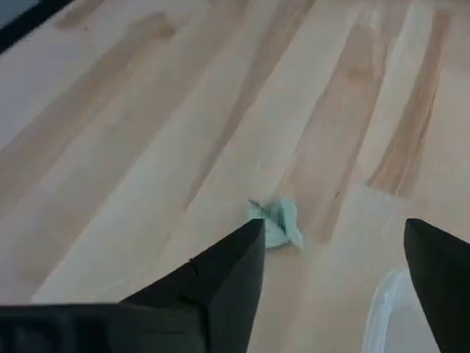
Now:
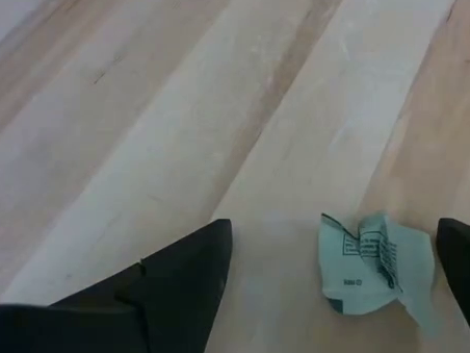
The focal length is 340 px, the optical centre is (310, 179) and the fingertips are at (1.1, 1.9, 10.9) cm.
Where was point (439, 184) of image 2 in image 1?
[314, 185]
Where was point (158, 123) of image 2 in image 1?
[153, 159]
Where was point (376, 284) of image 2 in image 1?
[277, 232]
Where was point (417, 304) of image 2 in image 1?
[299, 243]
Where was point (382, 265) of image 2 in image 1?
[280, 223]
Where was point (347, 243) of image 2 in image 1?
[263, 213]
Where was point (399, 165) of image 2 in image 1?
[293, 176]
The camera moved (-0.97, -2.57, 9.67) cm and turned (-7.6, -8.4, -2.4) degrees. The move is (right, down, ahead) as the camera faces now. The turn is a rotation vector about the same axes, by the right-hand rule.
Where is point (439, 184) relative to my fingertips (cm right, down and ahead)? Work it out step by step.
Match in image 1: (314, 185)
Lens distortion: small
Without the rotation = (314, 185) rotated by (7.6, 8.4, 2.4) degrees = (365, 141)
Shift in x = 365 - 439 = -74 px
Pixels from centre = 365 - 310 = 55 px
Depth = (focal length · move right - pixels from centre · move ahead) / shift = (340 · (-0.97) - 55 · 9.67) / (-74) = (-329.8 - 531.85) / (-74) = -861.65 / (-74) = 11.6 cm
Right of the camera = (x - centre x) · depth / focal length = (439 - 310) · 11.6 / 340 = 4.4 cm
Down from the camera = (y - centre y) · depth / focal length = (184 - 179) · 11.6 / 340 = 0.2 cm
Offset = (right, down, depth) - fingertips = (4.4, 0.2, 11.6) - (1.1, 1.9, 10.9) = (3.3, -1.7, 0.7) cm
Between the fingers? maybe
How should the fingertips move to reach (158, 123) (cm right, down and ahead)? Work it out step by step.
Match in image 1: (153, 159)
Lens distortion: small
Without the rotation = (153, 159) rotated by (7.6, 8.4, 2.4) degrees = (210, 110)
Shift in x = 210 - 158 = 52 px
Pixels from centre = 210 - 310 = -100 px
Depth = (focal length · move right - pixels from centre · move ahead) / shift = (340 · (-0.97) - (-100) · 9.67) / 52 = (-329.8 - (-967)) / 52 = 637.2 / 52 = 12.3 cm
Right of the camera = (x - centre x) · depth / focal length = (158 - 310) · 12.3 / 340 = -5.5 cm
Down from the camera = (y - centre y) · depth / focal length = (123 - 179) · 12.3 / 340 = -2.0 cm
Offset = (right, down, depth) - fingertips = (-5.5, -2.0, 12.3) - (1.1, 1.9, 10.9) = (-6.6, -3.9, 1.4) cm
Between the fingers? no
